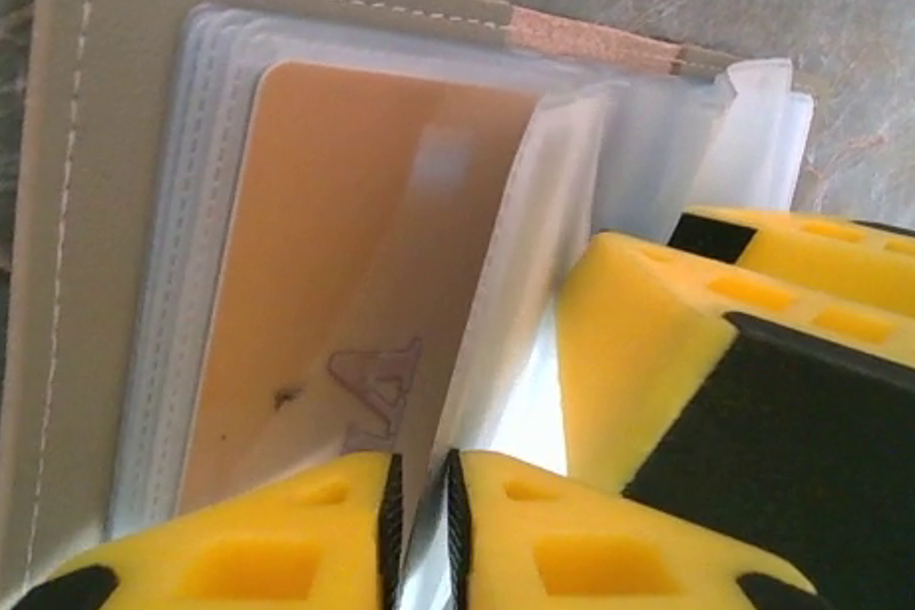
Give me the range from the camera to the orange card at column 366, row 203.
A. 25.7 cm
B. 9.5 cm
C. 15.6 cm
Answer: B
